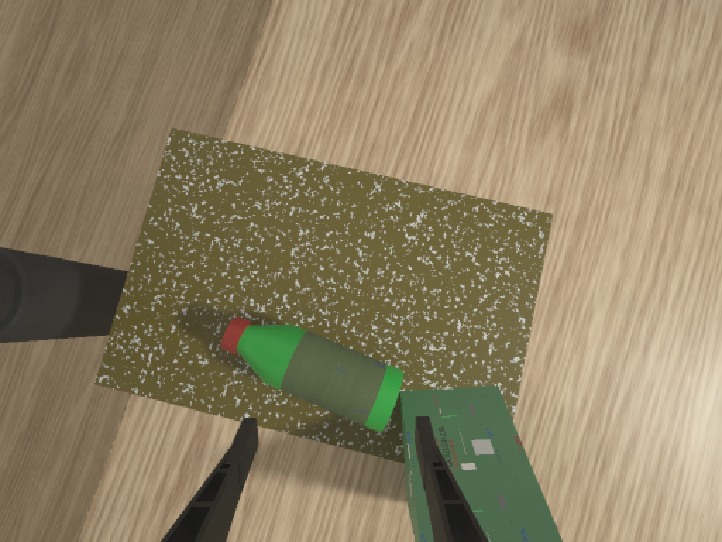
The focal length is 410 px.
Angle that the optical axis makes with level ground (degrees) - 84 deg
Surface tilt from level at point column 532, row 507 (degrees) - 54 deg
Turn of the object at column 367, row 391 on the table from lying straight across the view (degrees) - 22 deg
